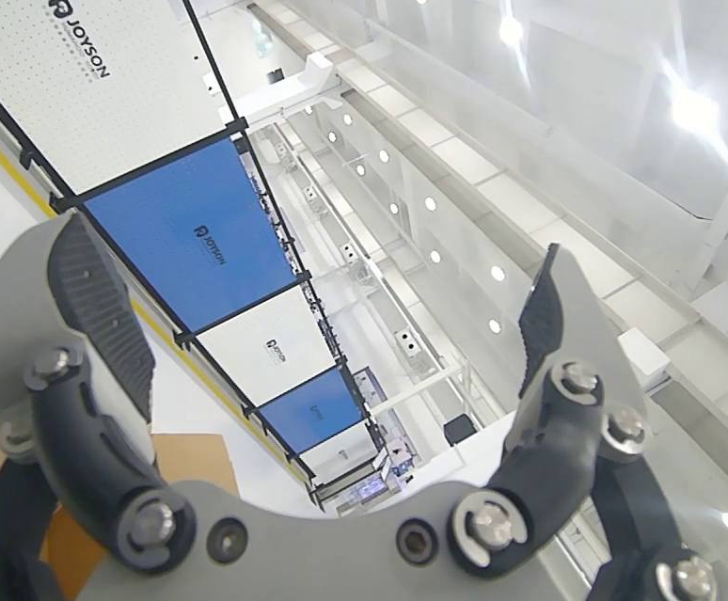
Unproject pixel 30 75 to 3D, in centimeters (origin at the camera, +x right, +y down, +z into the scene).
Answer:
(-155.4, -102.7, 178.1)

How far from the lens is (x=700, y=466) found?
5862mm

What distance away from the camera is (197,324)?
3690 mm

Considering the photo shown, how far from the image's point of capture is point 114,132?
217.5 cm

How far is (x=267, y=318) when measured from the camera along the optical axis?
400.0 cm

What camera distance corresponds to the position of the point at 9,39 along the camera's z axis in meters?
1.635

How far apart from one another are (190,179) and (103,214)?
570mm

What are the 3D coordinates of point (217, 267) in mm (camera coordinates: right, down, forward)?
(-1096, -241, 3318)

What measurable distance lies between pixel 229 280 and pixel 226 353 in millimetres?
909

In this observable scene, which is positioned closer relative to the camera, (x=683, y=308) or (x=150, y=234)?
(x=150, y=234)

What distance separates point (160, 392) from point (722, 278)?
600.5 centimetres

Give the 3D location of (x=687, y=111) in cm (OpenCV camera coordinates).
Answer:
(334.8, -193.1, 455.5)

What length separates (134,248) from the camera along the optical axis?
2838 mm

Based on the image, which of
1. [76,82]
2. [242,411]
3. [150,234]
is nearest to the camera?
[76,82]

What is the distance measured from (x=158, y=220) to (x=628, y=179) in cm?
545.7

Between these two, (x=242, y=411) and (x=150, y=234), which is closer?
(x=150, y=234)

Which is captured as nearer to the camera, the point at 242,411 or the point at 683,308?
the point at 242,411

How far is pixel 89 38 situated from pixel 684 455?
288.31 inches

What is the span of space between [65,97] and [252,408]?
3.577 m

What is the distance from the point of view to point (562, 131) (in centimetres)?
597.9

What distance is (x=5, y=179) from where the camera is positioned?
1.898 metres

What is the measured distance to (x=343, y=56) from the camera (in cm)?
834.8

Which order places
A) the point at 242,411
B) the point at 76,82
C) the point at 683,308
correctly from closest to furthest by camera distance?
the point at 76,82 → the point at 242,411 → the point at 683,308
